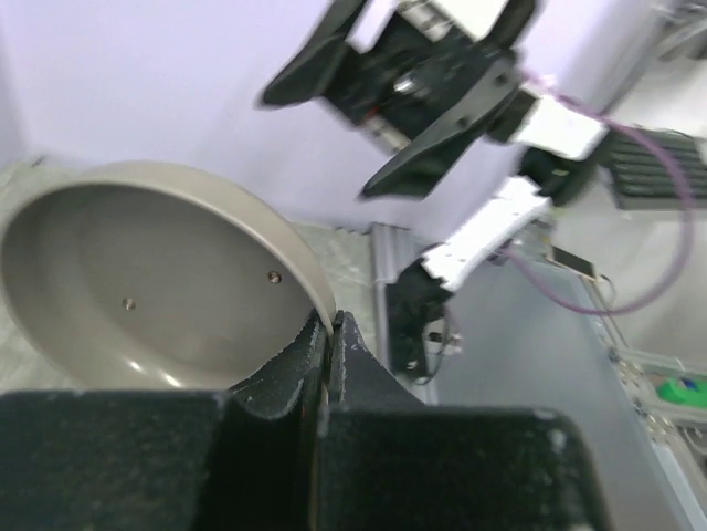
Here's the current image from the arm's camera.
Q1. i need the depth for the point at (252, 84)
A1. 76.5 cm

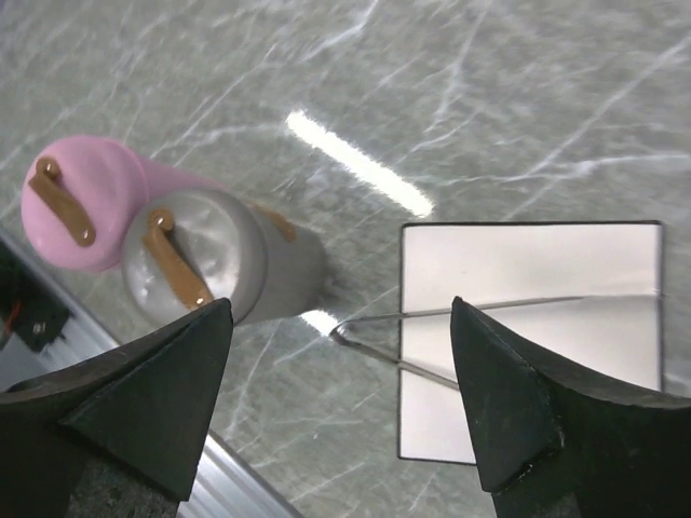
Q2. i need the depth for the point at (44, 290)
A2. 52.0 cm

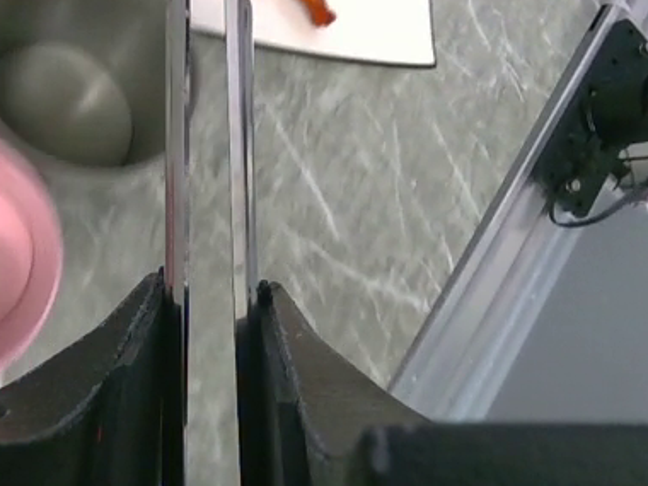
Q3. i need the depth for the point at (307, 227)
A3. 50.7 cm

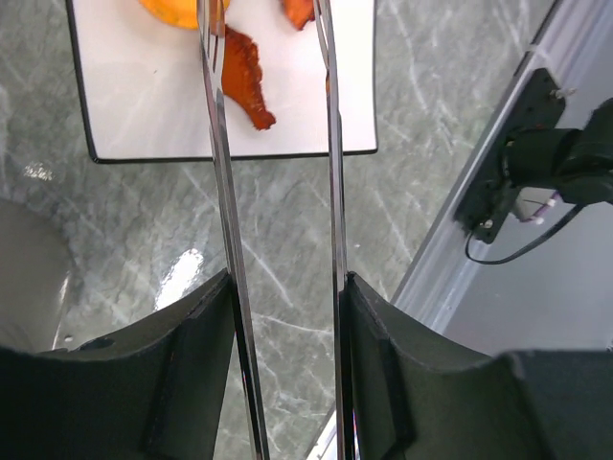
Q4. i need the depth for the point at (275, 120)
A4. 26.8 cm

